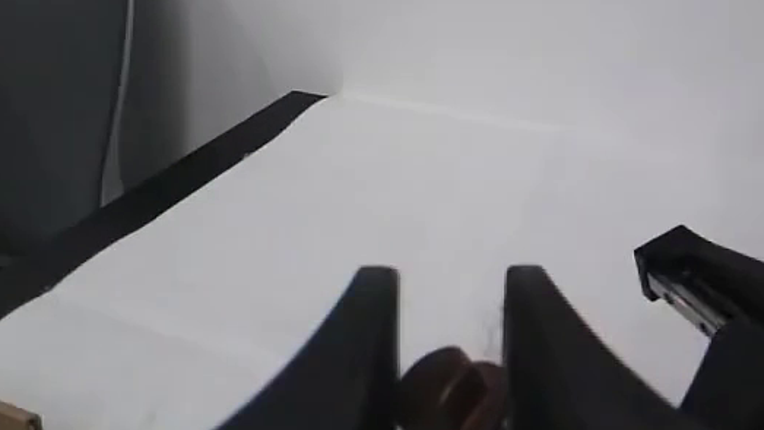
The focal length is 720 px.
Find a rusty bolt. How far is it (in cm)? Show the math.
Pixel: (452, 397)
Opposite edges: (398, 410), (504, 410)
Apparent span = 504 - 398 = 106 px
Real span ~ 1.6 cm
Distance = focal length * real span / apparent span = 720 * 1.6 / 106 = 10.9 cm
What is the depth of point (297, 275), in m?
0.528
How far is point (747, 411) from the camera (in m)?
0.161
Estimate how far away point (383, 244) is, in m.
0.558
